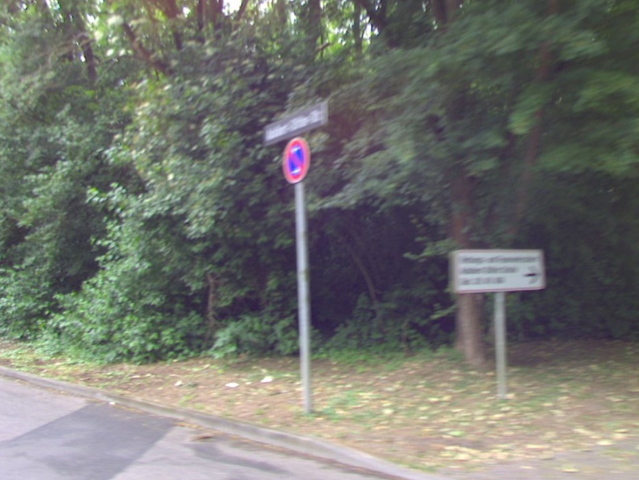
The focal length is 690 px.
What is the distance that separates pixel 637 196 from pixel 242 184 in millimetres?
6403

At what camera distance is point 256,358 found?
401 inches

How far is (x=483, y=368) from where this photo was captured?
26.6 ft

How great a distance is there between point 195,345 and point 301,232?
2881mm

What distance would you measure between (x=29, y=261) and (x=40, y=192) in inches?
58.1

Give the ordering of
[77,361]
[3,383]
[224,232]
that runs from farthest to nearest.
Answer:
[77,361] > [3,383] > [224,232]

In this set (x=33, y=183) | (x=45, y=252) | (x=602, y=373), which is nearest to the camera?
(x=602, y=373)

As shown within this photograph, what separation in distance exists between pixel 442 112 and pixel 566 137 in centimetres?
140

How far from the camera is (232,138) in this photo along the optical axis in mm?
9996

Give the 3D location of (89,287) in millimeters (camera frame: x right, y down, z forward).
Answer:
(-4095, 821, 12466)

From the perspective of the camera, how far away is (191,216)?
31.7ft

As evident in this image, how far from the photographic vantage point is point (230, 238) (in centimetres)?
963

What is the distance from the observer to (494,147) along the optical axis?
6522 millimetres

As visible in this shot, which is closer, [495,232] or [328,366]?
[495,232]

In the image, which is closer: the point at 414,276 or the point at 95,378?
the point at 95,378

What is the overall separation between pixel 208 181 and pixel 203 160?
92 cm

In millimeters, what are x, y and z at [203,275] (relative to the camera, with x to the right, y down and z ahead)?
(-1702, 508, 10182)

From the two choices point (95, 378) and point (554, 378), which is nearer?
point (554, 378)

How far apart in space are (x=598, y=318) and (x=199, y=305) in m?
6.97

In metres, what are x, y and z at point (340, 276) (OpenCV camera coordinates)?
(0.40, 0.68, 12.90)

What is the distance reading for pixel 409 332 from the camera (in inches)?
410

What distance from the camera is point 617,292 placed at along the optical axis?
10.8 metres

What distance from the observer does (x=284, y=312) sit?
35.4 ft
